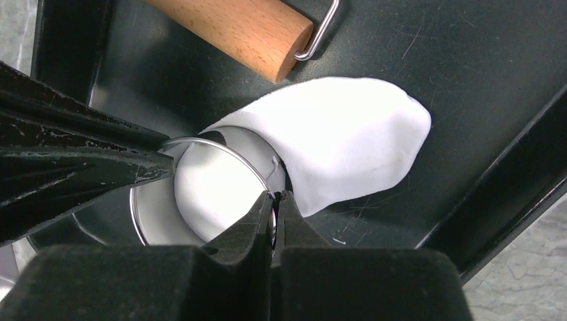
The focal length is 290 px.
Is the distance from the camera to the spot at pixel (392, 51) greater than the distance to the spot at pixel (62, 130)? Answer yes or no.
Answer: yes
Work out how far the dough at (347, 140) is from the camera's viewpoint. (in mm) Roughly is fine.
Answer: 145 mm
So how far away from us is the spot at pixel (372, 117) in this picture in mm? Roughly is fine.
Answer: 138 mm
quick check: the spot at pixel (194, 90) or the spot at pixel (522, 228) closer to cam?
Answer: the spot at pixel (522, 228)
